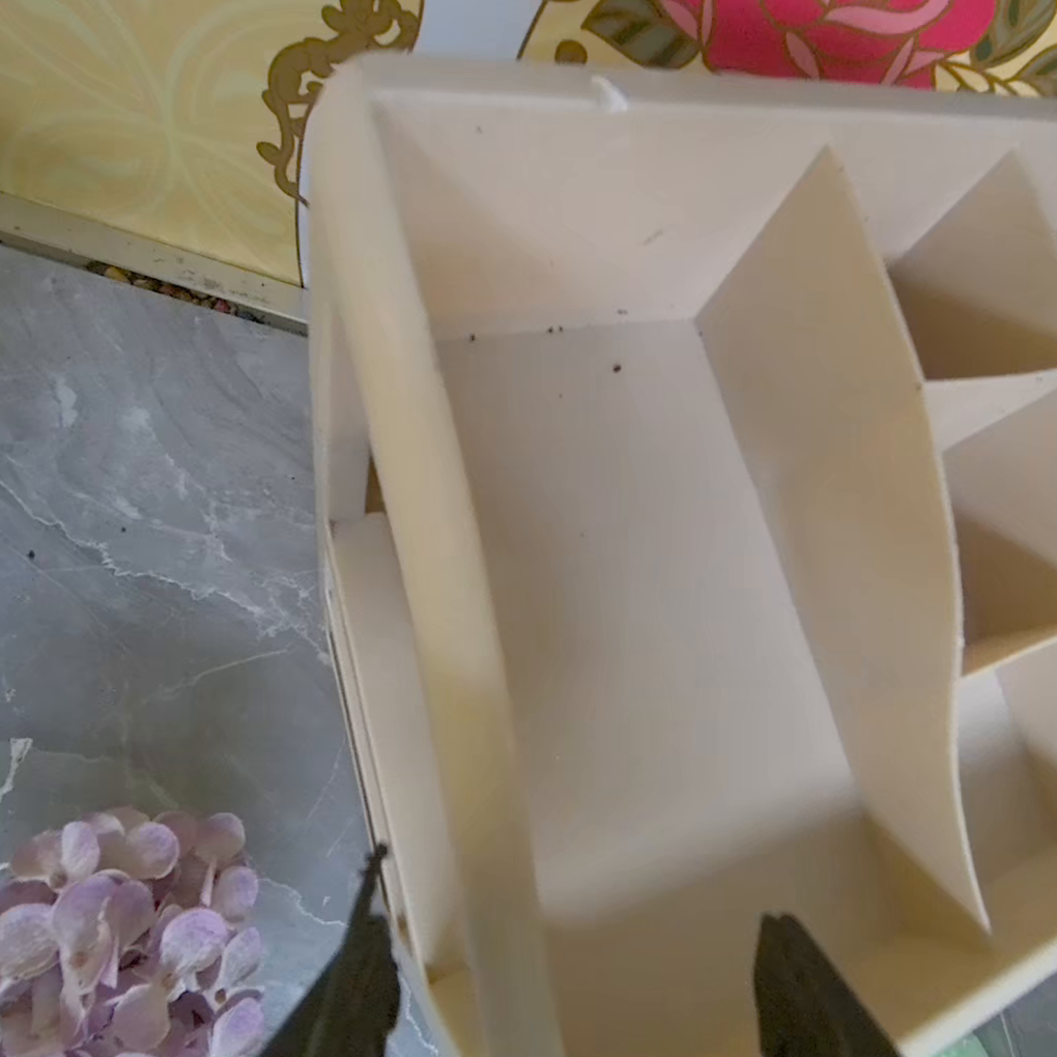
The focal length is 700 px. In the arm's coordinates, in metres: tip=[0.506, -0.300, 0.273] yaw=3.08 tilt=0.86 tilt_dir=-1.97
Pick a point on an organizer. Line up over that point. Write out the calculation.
Organizer: pixel (801, 392)
Spot straight below the gripper: (374, 855)
Offset right in the picture ≈ 0.055 m
Offset up in the picture ≈ 0.097 m
Picture right, in the arm's axes = (cos(yaw), sin(yaw)) = (cos(3.08), sin(3.08)) = (-0.998, 0.062)
Picture up, in the arm's axes = (-sin(yaw), cos(yaw)) = (-0.062, -0.998)
Move = offset right · picture right + offset up · picture up = 0.055 · (-0.998, 0.062) + 0.097 · (-0.062, -0.998) = (-0.061, -0.093) m
Target = tip + move = (0.506, -0.300) + (-0.061, -0.093) = (0.445, -0.393) m
Distance to move = √((-0.061)² + (-0.093)²) = 0.111 m
Lined up before moving (within 0.02 m)? 0.111 ≥ 0.02, so no
